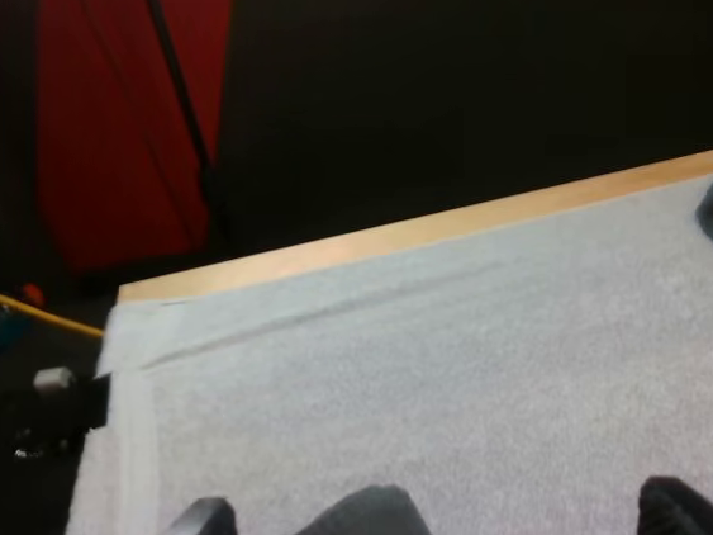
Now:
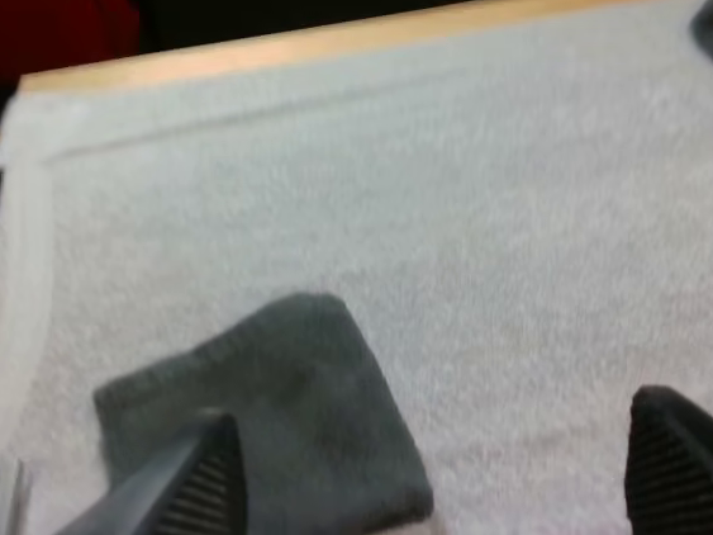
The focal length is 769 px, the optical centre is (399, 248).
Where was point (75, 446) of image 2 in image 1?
out of view
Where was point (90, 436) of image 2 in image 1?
out of view
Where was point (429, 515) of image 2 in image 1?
out of view
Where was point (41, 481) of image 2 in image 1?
out of view
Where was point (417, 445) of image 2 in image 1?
out of view
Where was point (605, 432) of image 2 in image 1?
out of view
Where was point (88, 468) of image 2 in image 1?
out of view
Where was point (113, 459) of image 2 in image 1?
out of view
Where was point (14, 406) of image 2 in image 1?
out of view
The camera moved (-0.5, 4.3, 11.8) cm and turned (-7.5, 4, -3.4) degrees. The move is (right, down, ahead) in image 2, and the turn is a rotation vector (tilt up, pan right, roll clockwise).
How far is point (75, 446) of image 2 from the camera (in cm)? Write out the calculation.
Same point in image 1: out of view, so can't triangulate
Estimated depth: about 35.4 cm
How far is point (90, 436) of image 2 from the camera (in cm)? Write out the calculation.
Same point in image 1: out of view, so can't triangulate
Estimated depth: about 35.7 cm
